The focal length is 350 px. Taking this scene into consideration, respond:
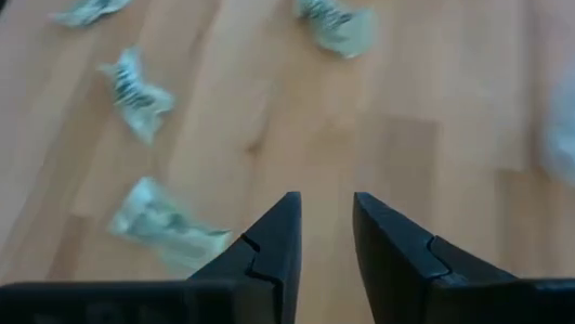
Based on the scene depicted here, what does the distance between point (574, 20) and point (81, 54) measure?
0.945 feet

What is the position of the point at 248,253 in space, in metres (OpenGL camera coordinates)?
(-0.007, -0.017, -0.069)

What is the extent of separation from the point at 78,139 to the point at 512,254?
22.8 centimetres

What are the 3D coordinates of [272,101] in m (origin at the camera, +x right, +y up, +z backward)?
(-0.008, 0.033, -0.193)

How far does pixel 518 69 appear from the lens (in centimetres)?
18.5

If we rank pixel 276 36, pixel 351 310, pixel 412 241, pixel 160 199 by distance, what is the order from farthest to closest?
pixel 276 36 > pixel 160 199 > pixel 351 310 > pixel 412 241

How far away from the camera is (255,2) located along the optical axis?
0.702 ft

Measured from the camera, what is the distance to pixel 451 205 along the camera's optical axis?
0.550ft

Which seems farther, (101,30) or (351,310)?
(101,30)

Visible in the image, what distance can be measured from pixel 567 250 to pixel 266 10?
20.1cm

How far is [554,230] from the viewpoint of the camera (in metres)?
0.16

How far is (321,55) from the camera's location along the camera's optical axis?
199 millimetres

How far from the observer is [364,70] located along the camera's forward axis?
0.19 meters

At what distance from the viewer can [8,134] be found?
7.91 inches

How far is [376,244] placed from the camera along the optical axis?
0.287 ft

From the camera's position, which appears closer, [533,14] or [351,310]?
[351,310]

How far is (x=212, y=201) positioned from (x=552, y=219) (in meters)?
0.16

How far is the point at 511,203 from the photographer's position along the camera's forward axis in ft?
0.54

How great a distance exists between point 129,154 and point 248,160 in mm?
65

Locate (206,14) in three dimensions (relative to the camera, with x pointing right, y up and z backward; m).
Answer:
(-0.049, 0.090, -0.215)

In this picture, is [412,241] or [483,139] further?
[483,139]

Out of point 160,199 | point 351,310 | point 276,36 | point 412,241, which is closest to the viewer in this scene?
point 412,241

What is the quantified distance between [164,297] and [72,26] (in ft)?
0.79
